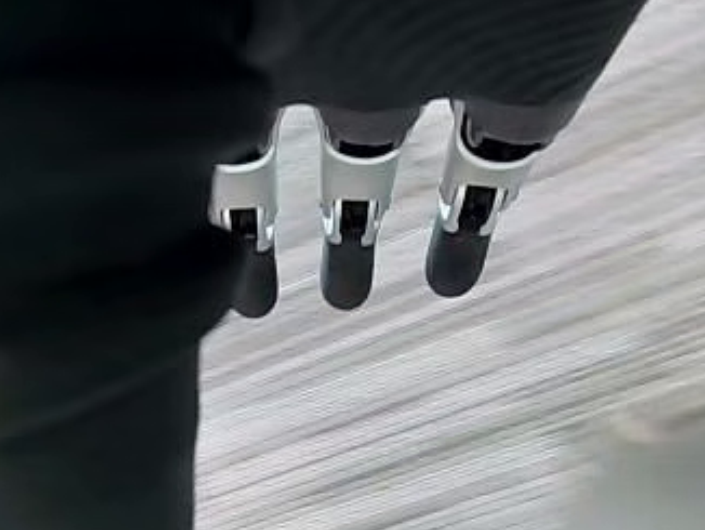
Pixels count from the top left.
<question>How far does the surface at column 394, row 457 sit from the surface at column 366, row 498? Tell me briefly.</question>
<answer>It's about 4.3 cm.</answer>
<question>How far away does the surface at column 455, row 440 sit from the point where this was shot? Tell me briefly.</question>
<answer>The surface at column 455, row 440 sits about 53.9 cm away.</answer>
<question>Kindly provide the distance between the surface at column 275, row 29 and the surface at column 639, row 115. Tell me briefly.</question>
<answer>About 56.9 cm apart.</answer>
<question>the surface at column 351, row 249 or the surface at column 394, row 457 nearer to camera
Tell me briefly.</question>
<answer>Closer: the surface at column 351, row 249</answer>
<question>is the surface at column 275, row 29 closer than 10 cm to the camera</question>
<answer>Yes.</answer>
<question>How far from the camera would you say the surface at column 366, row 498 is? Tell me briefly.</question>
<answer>I'd say 54.3 cm.</answer>
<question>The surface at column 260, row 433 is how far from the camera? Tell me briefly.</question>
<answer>Around 57.8 cm.</answer>
